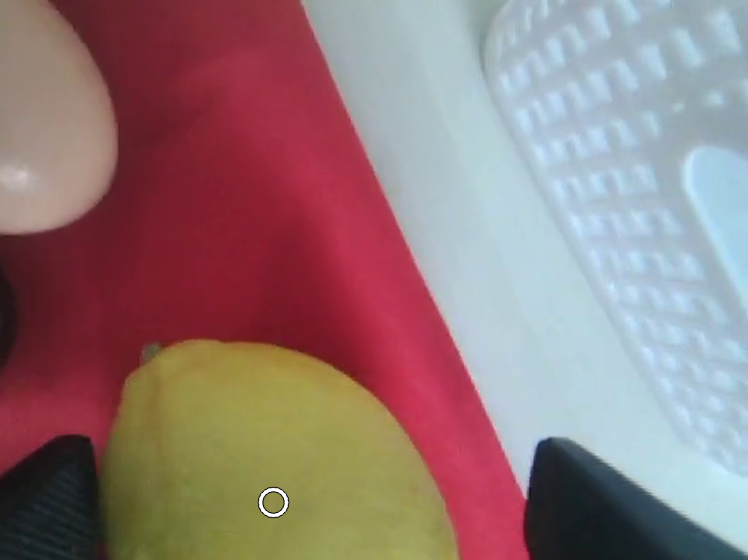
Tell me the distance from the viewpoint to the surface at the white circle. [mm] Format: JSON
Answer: {"estimate_mm": 99}
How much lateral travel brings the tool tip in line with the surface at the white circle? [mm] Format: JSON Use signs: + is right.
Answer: {"right_mm": -7}
